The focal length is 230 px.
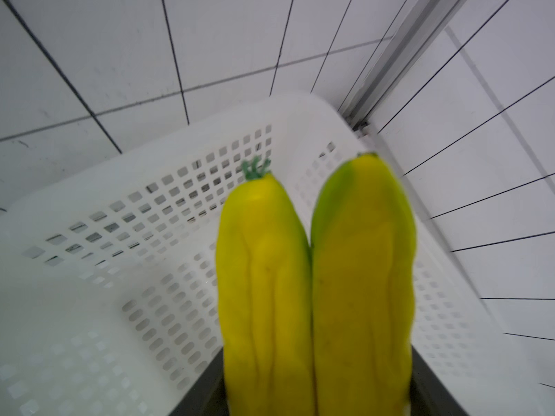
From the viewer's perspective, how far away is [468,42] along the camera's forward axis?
23.8 centimetres

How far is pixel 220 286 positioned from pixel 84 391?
20.0 cm

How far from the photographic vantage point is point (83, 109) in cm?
16.6

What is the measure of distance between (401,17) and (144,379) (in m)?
0.400

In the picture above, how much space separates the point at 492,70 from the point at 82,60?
13.87 inches

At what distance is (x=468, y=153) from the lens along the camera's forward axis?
0.272 m

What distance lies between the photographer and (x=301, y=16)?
0.598 feet

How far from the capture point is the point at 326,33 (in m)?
0.210

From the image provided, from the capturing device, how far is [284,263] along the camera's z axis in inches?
2.69

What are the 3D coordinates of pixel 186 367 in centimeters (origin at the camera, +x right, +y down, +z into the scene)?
(-7.6, 12.6, 21.0)

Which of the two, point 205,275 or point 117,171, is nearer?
point 117,171

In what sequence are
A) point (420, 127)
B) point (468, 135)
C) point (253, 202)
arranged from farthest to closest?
point (420, 127) > point (468, 135) > point (253, 202)

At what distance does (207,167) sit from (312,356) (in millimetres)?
149

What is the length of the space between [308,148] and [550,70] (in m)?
0.239

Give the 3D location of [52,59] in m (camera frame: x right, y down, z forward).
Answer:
(-0.112, -0.070, 0.136)

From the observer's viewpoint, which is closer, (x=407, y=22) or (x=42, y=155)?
(x=42, y=155)

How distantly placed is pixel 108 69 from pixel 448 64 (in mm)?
336

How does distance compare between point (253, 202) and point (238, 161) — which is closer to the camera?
point (253, 202)

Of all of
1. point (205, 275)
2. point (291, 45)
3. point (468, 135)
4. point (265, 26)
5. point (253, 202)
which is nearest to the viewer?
point (253, 202)

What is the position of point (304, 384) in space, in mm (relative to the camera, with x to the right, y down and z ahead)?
(8, 49, 68)

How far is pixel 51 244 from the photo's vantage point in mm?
153

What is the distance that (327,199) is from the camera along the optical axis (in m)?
0.070

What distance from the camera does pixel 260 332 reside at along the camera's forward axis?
0.070 m
